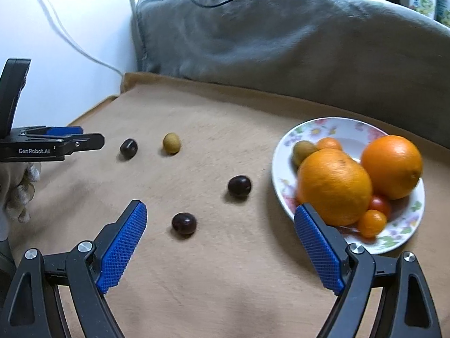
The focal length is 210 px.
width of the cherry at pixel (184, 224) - 24 millimetres
